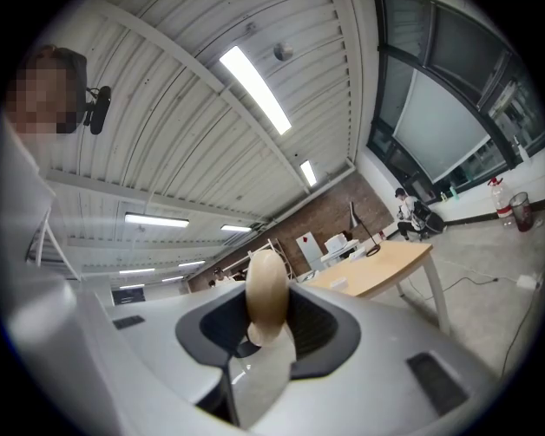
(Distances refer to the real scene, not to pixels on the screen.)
Pixel x=167, y=205 and pixel x=223, y=185 sit about 1.1 meters from each other.
Straight-line distance, pixel x=303, y=231 to pixel x=325, y=191: 1.6 meters.
Looking through the camera, pixel x=325, y=191 is about 4.5 meters away.
The camera is separated from pixel x=167, y=205 by 1.9 meters.
